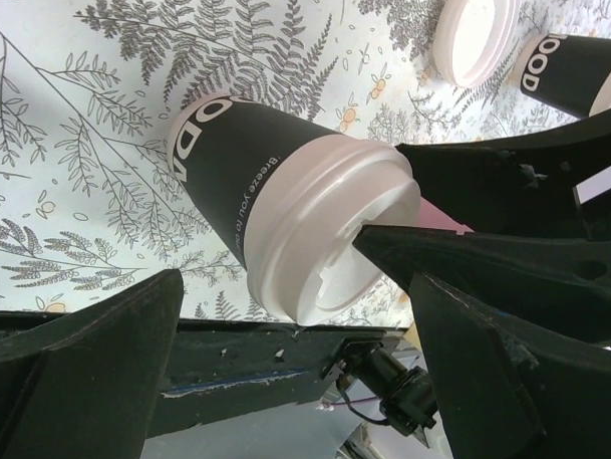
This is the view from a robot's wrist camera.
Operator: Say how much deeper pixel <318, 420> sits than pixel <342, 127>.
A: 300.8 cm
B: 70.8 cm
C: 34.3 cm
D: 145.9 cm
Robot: C
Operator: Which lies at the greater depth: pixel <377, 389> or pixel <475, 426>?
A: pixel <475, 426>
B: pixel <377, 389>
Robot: B
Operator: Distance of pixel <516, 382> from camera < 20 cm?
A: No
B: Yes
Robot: B
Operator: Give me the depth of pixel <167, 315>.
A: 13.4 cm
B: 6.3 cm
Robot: A
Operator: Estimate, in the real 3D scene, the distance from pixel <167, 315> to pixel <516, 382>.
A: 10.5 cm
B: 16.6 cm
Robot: A
